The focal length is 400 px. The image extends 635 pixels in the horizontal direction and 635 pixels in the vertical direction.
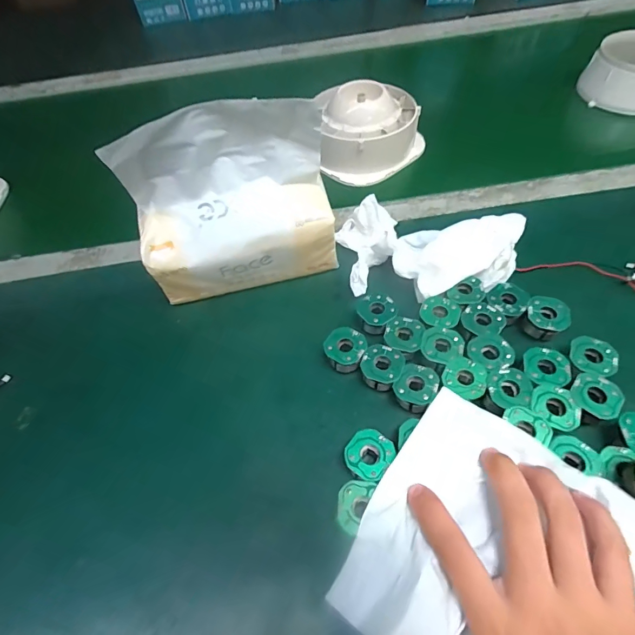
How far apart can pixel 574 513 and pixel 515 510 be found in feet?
0.093

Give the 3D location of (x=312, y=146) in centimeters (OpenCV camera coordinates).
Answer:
(-0.4, -13.0, 30.1)

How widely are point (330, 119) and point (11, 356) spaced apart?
1.330 ft

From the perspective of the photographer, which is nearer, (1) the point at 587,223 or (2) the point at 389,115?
(1) the point at 587,223

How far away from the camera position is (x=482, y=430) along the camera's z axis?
0.257m

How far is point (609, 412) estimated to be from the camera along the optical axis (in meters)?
0.259

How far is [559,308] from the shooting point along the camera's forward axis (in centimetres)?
30.9

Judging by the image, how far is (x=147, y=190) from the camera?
0.310 metres

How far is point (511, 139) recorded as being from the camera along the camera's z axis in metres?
0.689

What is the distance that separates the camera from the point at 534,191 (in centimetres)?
42.4

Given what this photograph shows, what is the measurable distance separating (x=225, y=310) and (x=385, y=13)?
79.4 cm

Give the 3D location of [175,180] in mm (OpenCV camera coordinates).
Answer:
(-109, -105, 303)

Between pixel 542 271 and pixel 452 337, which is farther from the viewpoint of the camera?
pixel 542 271

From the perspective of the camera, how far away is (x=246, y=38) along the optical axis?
0.822 m

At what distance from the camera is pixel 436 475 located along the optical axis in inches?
9.47

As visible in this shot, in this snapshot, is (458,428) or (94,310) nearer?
(458,428)

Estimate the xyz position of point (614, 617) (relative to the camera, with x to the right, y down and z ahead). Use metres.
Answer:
(0.137, 0.139, 0.183)

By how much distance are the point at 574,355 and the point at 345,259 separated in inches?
7.93

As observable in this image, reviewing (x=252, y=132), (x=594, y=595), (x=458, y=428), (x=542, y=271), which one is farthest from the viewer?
(x=542, y=271)

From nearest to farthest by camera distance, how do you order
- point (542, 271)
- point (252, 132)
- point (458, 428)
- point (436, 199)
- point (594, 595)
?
1. point (594, 595)
2. point (458, 428)
3. point (252, 132)
4. point (542, 271)
5. point (436, 199)

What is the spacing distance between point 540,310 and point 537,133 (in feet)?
1.633

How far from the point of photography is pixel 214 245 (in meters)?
0.315

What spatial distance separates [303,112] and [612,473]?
0.997ft
